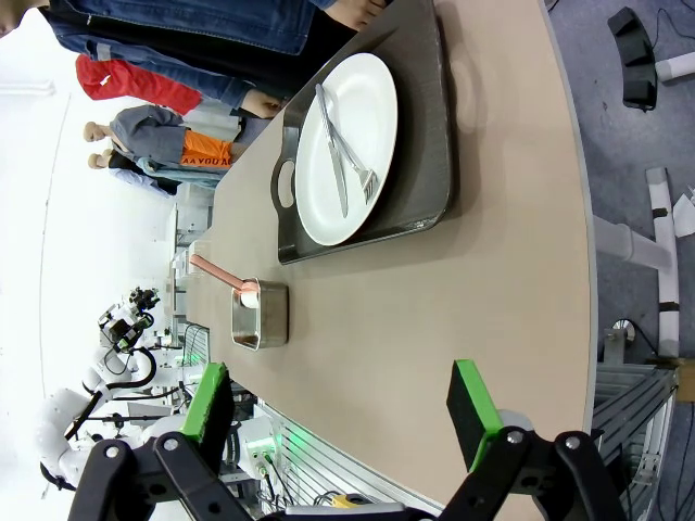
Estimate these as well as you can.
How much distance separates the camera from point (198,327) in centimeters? 244.6 cm.
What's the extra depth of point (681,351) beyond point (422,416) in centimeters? 38.7 cm.
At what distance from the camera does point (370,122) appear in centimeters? 45.2 cm.
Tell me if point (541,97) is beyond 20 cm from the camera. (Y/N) Y.
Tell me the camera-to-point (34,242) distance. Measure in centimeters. 370.9 cm.
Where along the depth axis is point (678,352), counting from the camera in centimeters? 75.5 cm.
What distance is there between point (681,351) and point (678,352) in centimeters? 1.6 cm.
